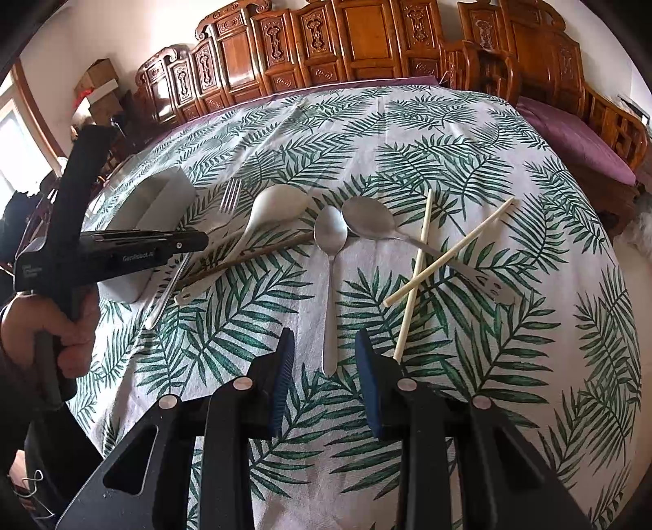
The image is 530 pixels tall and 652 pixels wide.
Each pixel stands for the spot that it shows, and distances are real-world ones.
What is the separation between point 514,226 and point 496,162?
0.369 feet

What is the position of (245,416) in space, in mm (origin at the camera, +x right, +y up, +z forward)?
(-24, -43, 65)

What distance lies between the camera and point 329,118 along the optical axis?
0.39 m

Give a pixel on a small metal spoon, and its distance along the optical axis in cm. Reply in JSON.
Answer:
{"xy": [331, 244], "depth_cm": 21.6}

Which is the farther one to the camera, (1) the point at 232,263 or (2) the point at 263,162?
(2) the point at 263,162

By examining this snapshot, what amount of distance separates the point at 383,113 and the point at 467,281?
13.72 inches

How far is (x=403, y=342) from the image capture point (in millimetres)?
154

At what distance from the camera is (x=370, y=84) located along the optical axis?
0.81 metres

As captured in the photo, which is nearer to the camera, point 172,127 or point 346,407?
point 346,407

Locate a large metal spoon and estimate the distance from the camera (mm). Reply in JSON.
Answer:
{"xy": [366, 216], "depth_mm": 214}

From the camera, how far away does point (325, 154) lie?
30.6 cm

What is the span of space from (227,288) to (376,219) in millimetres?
147

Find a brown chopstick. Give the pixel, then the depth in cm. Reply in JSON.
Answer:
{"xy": [252, 255], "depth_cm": 22.7}

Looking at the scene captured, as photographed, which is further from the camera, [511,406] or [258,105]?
[258,105]

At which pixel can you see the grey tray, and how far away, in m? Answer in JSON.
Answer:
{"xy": [163, 195], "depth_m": 0.268}

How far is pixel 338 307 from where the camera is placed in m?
0.18

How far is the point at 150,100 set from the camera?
3.867ft

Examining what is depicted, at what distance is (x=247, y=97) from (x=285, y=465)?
5.046 feet

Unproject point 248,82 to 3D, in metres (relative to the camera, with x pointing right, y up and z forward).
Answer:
(-0.415, 1.061, 1.031)

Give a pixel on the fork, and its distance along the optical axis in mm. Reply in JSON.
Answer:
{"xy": [230, 199], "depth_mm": 296}

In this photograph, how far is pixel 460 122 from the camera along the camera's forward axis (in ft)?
1.02

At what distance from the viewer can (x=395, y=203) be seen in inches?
9.08
